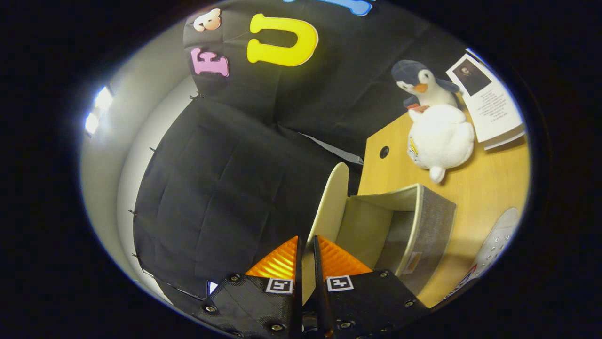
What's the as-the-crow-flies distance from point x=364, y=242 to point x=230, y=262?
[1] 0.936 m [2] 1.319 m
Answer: 1
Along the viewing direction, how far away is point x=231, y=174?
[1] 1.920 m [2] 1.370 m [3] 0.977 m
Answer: 3
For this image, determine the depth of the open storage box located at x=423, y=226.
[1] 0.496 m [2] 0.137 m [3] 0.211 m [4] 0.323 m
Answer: 2
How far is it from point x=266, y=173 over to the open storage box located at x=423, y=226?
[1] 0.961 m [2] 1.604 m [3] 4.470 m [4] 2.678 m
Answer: 1
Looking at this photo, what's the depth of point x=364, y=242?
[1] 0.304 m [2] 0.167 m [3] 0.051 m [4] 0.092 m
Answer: 1
